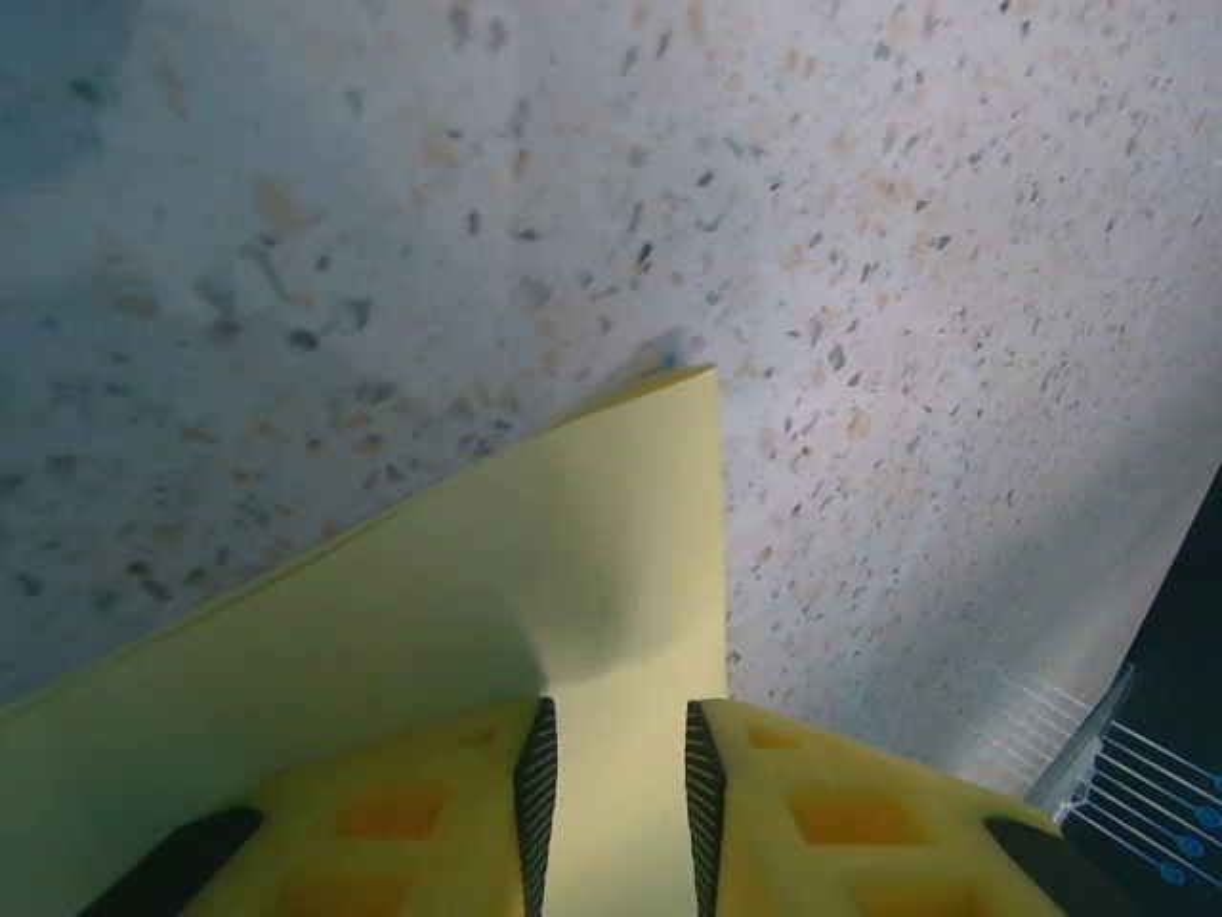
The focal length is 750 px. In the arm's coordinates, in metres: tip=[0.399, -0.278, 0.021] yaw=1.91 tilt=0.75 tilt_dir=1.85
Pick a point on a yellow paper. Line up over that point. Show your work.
Yellow paper: at (554, 572)
Going straight down, the gripper lands at: (584, 698)
Gap right in the image ≈ -0.004 m
Gap up in the image ≈ 0.023 m
Image right, in the arm's axes = (cos(yaw), sin(yaw)) = (cos(1.91), sin(1.91)) = (-0.333, 0.943)
Image up, in the arm's axes = (-sin(yaw), cos(yaw)) = (-0.943, -0.333)
Move = gap right * image right + gap up * image up = -0.004 * (-0.333, 0.943) + 0.023 * (-0.943, -0.333) = (-0.020, -0.011) m
Goal = tip + move = (0.399, -0.278) + (-0.020, -0.011) = (0.379, -0.289) m
Length of the move = sqrt((-0.020)^2 + (-0.011)^2) = 0.023 m
Lined up before the move (within 0.02 m)? 0.023 >= 0.02, so no
